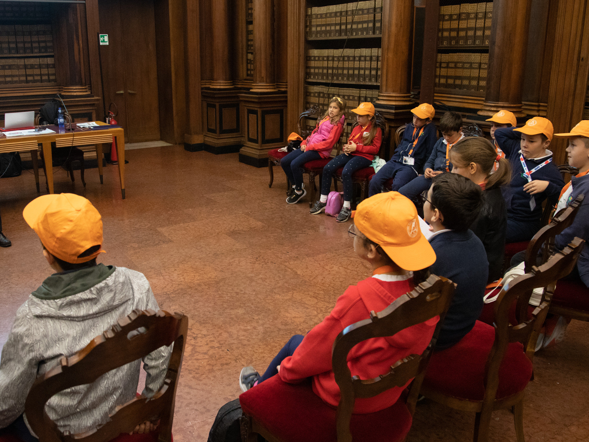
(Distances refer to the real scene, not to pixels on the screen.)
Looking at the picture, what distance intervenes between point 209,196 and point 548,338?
3.70m

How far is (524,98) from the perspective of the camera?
4.82 meters

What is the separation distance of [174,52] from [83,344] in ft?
24.9

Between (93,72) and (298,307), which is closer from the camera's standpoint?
(298,307)

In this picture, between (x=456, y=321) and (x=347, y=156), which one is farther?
(x=347, y=156)

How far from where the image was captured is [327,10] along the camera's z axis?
6289 millimetres

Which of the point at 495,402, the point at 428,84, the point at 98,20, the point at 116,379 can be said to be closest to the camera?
the point at 116,379

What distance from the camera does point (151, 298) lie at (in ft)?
5.30

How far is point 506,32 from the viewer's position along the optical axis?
14.8ft

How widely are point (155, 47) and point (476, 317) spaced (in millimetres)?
7704

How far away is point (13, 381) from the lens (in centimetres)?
138

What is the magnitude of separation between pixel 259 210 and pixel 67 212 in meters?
3.91

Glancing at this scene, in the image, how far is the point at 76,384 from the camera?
1.19 m

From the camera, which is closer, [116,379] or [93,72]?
[116,379]

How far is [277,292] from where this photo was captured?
3.55m

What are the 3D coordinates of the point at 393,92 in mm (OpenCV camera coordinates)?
(928, -1211, 5451)

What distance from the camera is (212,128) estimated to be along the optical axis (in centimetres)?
822

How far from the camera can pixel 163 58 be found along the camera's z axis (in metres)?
8.51

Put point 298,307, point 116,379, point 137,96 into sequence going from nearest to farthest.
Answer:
point 116,379 → point 298,307 → point 137,96

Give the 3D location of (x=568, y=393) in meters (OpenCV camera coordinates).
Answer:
(1.20, 0.76, 2.60)

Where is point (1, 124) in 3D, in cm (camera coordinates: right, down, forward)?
(-365, -120, 687)

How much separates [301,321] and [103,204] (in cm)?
311

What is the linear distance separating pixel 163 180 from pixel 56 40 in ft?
8.72
